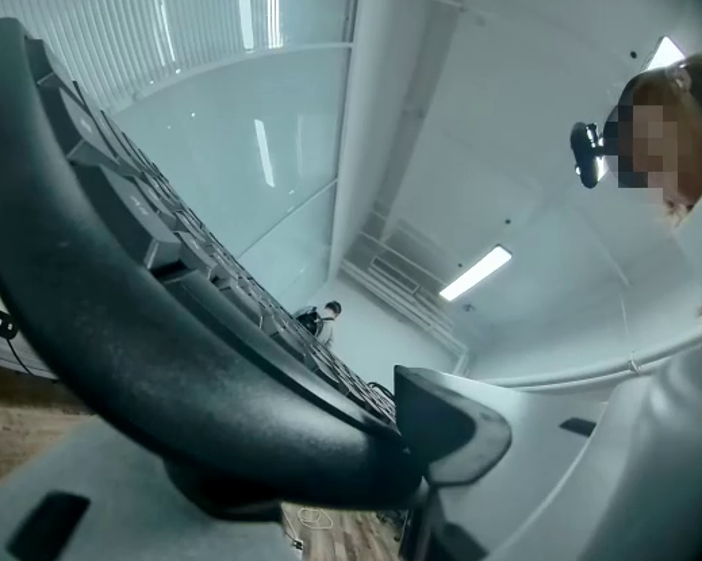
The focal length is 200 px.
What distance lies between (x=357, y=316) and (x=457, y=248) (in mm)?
1970

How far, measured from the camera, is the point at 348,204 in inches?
90.84

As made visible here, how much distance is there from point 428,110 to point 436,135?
0.279 meters

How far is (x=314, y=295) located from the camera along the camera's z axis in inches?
138.60

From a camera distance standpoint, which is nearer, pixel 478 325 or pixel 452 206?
pixel 452 206

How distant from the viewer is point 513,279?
239.8 cm

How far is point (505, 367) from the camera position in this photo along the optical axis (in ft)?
8.622

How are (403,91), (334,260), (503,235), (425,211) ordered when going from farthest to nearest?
1. (334,260)
2. (425,211)
3. (503,235)
4. (403,91)

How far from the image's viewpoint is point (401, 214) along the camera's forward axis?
2894mm

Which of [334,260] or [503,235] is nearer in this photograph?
[503,235]

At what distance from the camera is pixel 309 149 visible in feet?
3.971

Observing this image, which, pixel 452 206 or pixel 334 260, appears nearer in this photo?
pixel 452 206

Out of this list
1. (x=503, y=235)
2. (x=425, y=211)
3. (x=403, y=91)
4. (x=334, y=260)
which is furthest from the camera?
(x=334, y=260)

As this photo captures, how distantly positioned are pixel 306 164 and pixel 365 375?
3.103 meters

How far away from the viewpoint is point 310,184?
149.4 cm

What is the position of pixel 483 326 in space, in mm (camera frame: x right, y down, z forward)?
(2397, 840, 3374)

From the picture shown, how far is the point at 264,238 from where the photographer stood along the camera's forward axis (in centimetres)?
142.3

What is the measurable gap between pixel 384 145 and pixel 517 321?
3184 millimetres

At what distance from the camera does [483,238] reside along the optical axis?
2.380 meters

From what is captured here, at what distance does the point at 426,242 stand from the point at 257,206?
2536mm

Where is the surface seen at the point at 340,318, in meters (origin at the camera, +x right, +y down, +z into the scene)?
(-0.182, 0.656, 3.499)

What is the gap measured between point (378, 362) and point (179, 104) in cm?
370.0

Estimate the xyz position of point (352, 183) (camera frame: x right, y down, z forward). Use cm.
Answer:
(2.5, -102.8, 202.8)
